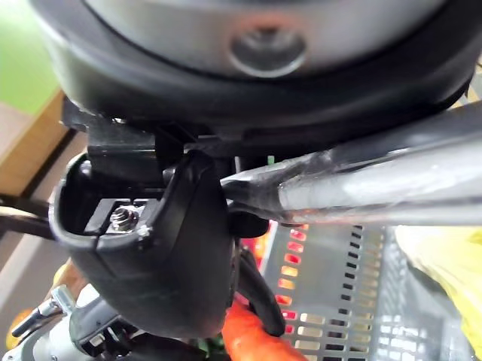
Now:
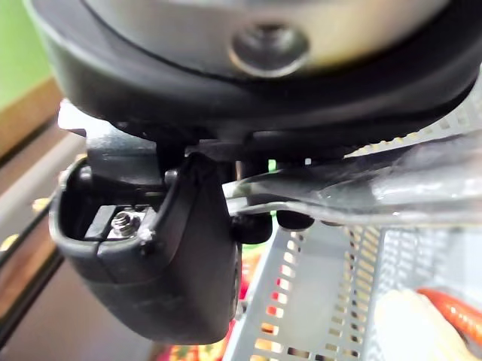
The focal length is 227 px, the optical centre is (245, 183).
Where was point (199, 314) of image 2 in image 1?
on the gripper
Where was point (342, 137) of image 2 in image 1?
on the gripper
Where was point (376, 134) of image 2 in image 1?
on the gripper
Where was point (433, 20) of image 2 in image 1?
on the gripper
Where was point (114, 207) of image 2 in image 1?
on the gripper
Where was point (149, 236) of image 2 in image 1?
moved
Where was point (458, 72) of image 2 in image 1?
on the gripper
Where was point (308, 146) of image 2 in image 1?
on the gripper
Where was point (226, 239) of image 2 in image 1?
on the gripper
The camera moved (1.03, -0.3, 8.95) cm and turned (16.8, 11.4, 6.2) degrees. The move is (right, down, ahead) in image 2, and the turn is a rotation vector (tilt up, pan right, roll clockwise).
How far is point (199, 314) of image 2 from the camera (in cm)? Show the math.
Match in image 1: it moves with the camera, so can't triangulate
Estimated depth ≈ 7.2 cm
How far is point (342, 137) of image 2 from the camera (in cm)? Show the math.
Match in image 1: it moves with the camera, so can't triangulate
Estimated depth ≈ 6.3 cm
